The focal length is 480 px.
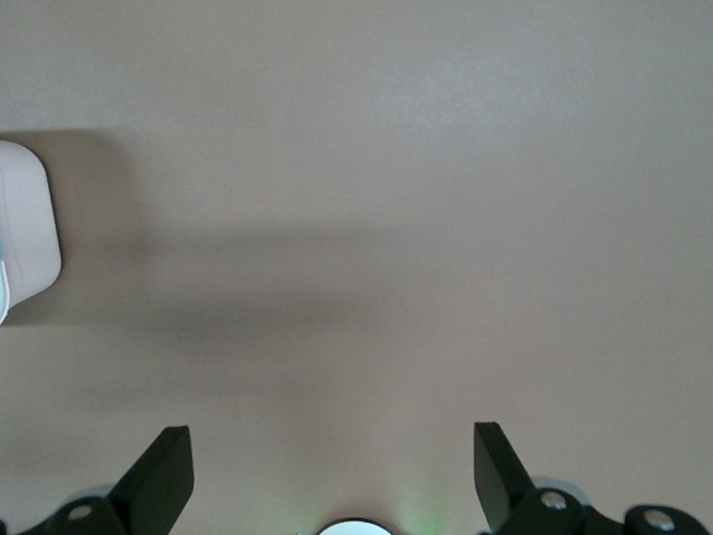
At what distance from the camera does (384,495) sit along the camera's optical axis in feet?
2.308

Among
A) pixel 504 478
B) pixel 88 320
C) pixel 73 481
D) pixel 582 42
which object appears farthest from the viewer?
pixel 73 481

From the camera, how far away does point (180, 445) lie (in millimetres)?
143

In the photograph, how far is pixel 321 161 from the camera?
59.3 centimetres

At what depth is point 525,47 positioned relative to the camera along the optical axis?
54.6 centimetres

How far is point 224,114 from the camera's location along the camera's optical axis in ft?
1.926

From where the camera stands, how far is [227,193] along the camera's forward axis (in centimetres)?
61.1

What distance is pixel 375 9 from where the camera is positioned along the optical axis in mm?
546

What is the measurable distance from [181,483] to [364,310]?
496mm

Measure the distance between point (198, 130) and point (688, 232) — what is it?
623 millimetres

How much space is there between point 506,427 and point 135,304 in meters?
0.538

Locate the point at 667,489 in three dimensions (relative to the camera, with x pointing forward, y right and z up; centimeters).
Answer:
(67.1, 44.2, -31.5)

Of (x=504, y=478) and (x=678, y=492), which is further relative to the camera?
(x=678, y=492)

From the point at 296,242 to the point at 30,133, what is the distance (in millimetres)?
365

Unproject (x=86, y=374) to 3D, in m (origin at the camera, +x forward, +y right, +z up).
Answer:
(0.687, -0.385, -0.152)

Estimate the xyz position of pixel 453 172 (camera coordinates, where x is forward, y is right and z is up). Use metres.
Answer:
(0.586, 0.120, 0.117)

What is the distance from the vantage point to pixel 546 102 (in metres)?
0.558

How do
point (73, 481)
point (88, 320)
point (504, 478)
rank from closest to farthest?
point (504, 478) < point (88, 320) < point (73, 481)

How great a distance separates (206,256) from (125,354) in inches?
7.47

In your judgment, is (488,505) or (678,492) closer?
(488,505)

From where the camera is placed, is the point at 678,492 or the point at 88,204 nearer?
the point at 88,204

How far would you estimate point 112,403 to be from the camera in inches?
27.37

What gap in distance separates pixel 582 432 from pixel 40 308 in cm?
77.1
